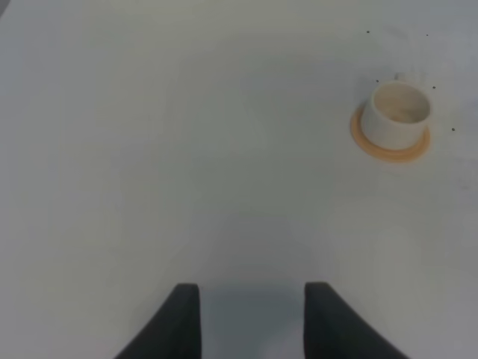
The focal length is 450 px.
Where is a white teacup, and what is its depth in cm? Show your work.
Position in the image: (396, 117)
Opposite edges: (381, 146), (410, 85)
Apparent size = sqrt((410 - 381)^2 + (146 - 85)^2) = 68 px
True size: about 5.8 cm
Distance = focal length * true size / apparent size = 450 * 5.8 / 68 = 38.4 cm
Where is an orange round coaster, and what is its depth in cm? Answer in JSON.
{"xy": [411, 153], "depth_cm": 41.1}
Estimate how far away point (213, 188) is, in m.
0.390
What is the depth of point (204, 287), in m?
0.344
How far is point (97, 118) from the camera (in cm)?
43.1
